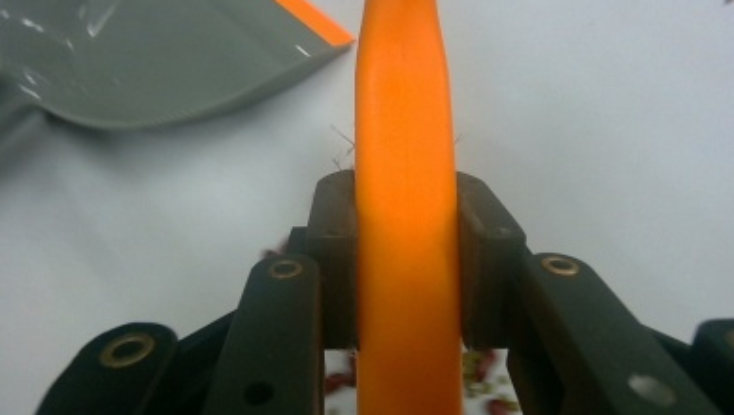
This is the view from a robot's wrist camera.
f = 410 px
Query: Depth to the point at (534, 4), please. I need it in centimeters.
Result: Maybe 24.7 centimeters.
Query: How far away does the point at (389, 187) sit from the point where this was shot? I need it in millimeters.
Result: 72 millimeters, roughly.
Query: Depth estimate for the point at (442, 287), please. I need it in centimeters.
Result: 8.1 centimeters, roughly.
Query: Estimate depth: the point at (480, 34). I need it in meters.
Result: 0.241 meters or so.
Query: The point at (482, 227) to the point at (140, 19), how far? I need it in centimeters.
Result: Around 26.8 centimeters.
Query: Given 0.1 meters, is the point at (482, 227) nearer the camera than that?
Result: Yes
